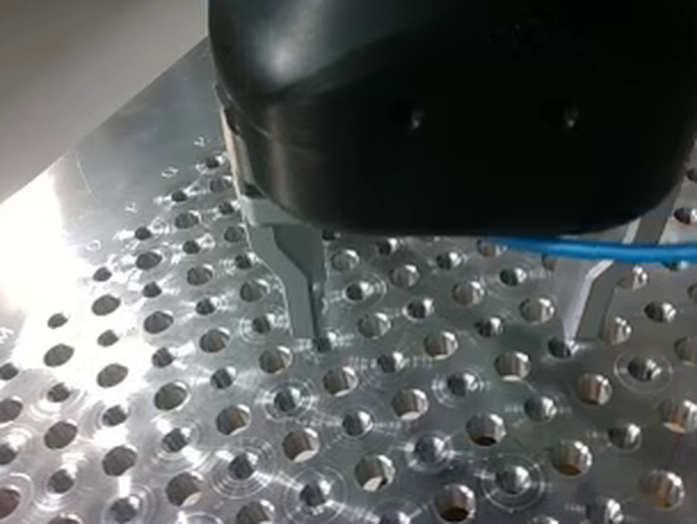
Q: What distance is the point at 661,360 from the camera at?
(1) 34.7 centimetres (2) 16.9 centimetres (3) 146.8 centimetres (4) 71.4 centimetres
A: 2
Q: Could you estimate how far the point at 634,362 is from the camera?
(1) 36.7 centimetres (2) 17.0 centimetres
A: 2
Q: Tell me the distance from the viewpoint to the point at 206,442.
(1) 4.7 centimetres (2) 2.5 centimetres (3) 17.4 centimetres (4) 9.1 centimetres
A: 3
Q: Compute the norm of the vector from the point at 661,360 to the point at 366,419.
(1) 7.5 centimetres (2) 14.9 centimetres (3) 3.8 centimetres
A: 1
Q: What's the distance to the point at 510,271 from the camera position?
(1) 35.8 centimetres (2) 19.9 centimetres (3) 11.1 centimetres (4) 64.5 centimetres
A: 2
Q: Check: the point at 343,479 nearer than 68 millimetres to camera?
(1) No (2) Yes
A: 1
